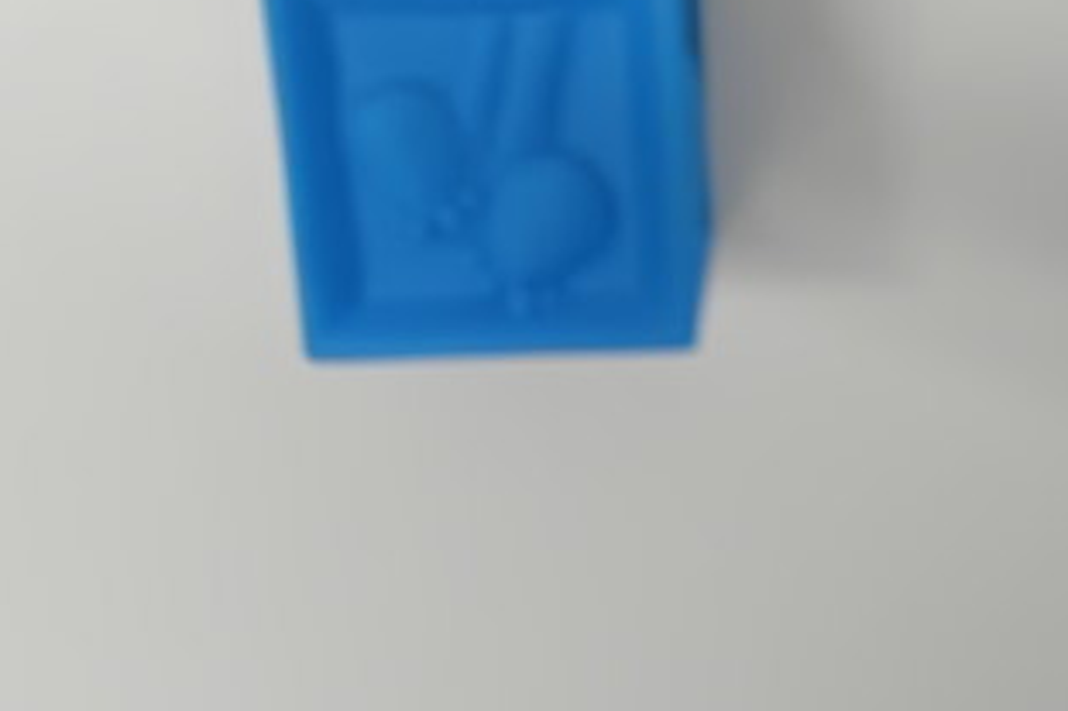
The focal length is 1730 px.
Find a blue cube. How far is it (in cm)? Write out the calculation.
Position in the image: (489, 73)
Edges: (281, 142), (703, 128)
Apparent span = sqrt((703 - 281)^2 + (142 - 128)^2) = 422 px
Actual span ≈ 5.6 cm
Distance = focal length * actual span / apparent span = 1730 * 5.6 / 422 = 23.0 cm
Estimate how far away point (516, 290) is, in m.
0.23
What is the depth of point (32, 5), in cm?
27.5
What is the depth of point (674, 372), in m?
0.29
